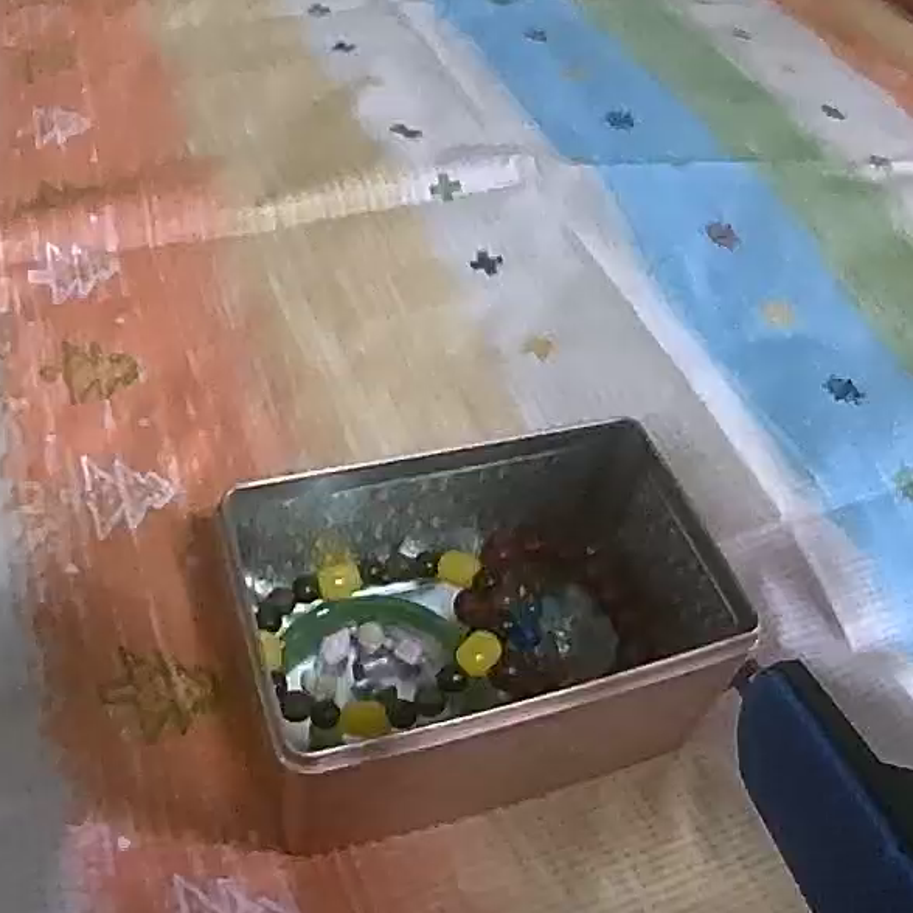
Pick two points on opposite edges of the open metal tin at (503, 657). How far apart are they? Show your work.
Actual size ≈ 11.1 cm
Endpoints: (466, 448), (528, 795)
Size in the image = √((528 − 466)² + (795 − 448)²) = 352 px
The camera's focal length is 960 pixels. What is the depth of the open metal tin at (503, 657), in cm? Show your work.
Depth = focal length × actual size / size in the image = 960 × 11.1 / 352 = 30.3 cm
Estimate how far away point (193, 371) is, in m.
0.40
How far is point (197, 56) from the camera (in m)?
0.57
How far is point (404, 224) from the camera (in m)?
0.47
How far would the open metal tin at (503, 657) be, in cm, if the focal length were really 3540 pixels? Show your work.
Depth = focal length × actual size / size in the image = 3540 × 11.1 / 352 = 111.6 cm
